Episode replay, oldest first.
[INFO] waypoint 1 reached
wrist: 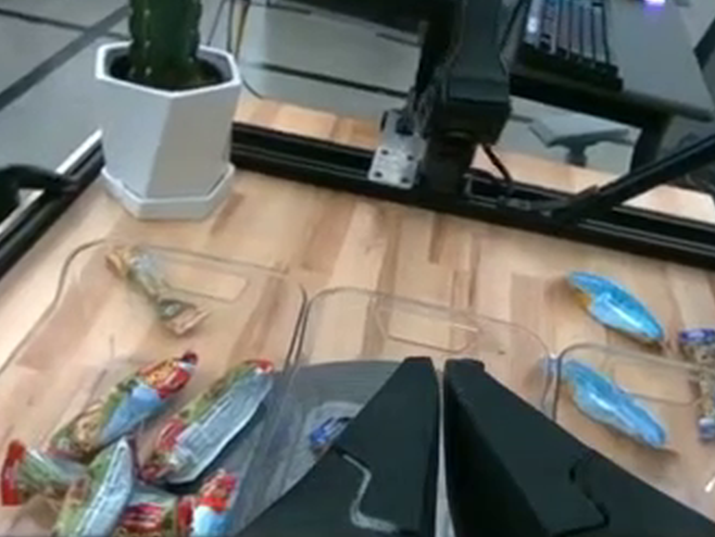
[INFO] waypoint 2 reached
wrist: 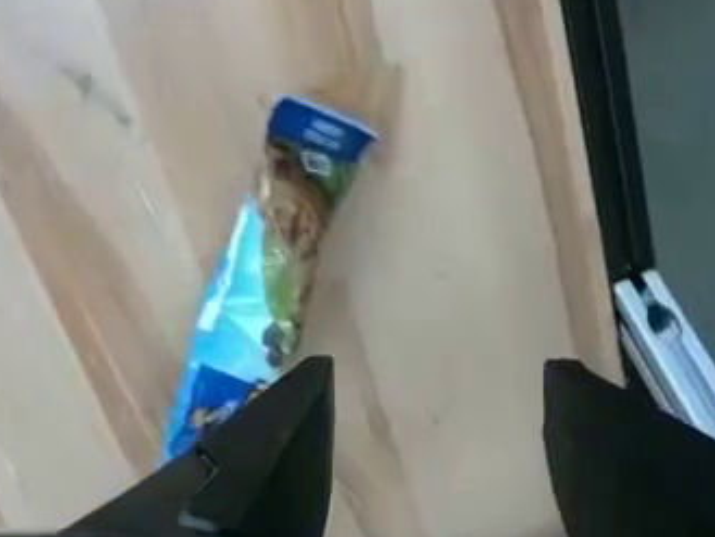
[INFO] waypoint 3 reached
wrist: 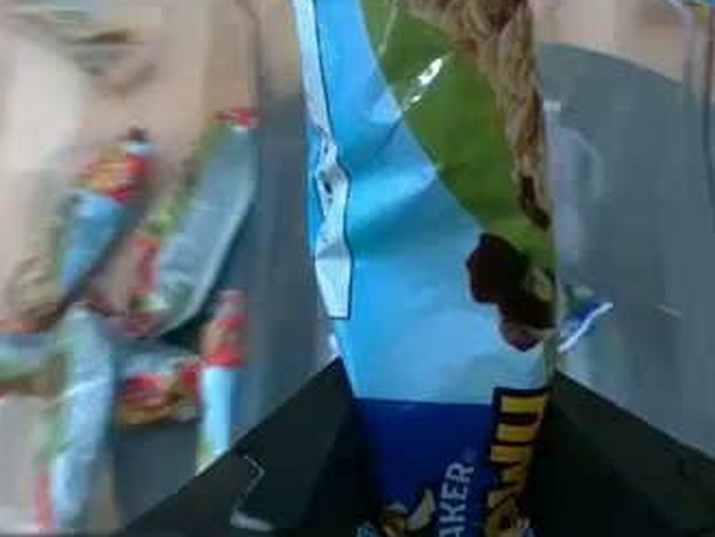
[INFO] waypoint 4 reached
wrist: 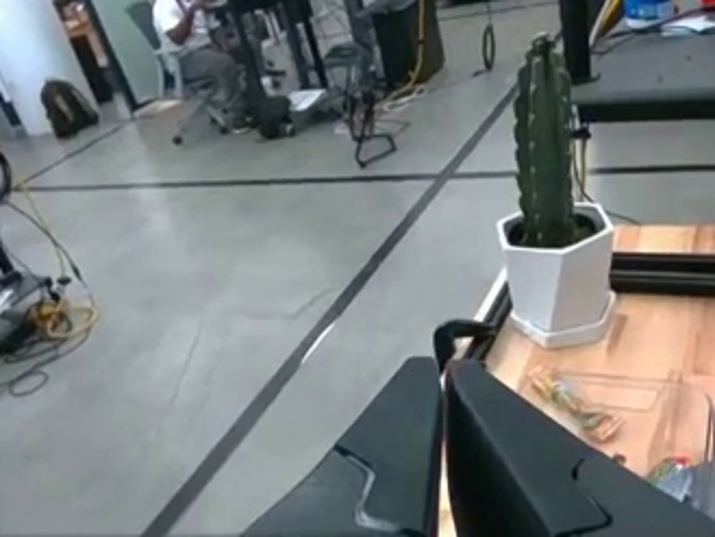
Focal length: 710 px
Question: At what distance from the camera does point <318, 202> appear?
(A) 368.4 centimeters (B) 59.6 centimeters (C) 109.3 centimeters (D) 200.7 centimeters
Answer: (A) 368.4 centimeters

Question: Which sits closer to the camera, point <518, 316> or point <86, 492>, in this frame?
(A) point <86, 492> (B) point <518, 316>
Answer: (B) point <518, 316>

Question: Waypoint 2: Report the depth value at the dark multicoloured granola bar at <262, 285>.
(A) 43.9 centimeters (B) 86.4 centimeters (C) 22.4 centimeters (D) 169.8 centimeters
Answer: (C) 22.4 centimeters

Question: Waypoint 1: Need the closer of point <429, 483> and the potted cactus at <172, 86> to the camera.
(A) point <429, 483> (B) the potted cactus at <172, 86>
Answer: (A) point <429, 483>

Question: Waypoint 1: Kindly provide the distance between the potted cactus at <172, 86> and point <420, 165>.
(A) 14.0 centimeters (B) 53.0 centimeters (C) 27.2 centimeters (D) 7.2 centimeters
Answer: (C) 27.2 centimeters

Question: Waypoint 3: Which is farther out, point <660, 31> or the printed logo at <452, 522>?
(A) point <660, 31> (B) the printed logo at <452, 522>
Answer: (A) point <660, 31>

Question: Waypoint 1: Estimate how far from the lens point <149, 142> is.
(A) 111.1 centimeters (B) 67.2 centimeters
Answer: (B) 67.2 centimeters

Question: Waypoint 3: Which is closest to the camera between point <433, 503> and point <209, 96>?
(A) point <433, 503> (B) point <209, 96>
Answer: (A) point <433, 503>

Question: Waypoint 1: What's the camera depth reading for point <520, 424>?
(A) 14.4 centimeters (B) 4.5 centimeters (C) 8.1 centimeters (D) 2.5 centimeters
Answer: (C) 8.1 centimeters

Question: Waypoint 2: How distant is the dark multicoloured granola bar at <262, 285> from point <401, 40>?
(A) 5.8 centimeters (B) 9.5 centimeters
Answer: (B) 9.5 centimeters

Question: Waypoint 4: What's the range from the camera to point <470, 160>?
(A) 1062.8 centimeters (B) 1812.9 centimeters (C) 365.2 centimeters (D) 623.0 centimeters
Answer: (C) 365.2 centimeters

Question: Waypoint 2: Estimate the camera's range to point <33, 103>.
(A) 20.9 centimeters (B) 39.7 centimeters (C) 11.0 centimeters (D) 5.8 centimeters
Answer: (A) 20.9 centimeters

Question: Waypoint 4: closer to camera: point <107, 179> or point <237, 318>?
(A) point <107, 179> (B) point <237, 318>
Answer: (B) point <237, 318>

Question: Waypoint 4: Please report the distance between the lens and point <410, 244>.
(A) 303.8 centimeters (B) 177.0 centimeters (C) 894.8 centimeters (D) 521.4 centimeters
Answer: (A) 303.8 centimeters

